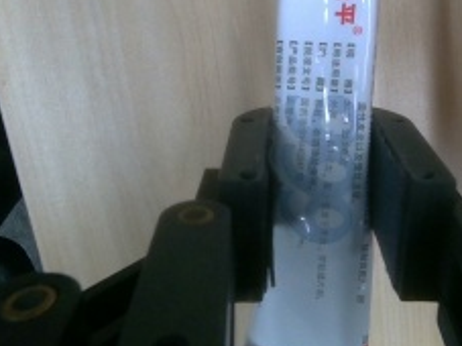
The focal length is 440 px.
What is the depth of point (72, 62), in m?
0.17
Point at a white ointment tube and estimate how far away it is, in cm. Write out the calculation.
Location: (322, 104)
Opposite edges: (274, 109), (369, 116)
Apparent size = √((369 - 274)² + (116 - 109)²) = 95 px
True size ≈ 1.7 cm
Distance from the camera = focal length × true size / apparent size = 440 × 1.7 / 95 = 7.9 cm
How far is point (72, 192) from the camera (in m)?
0.18
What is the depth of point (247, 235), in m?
0.07
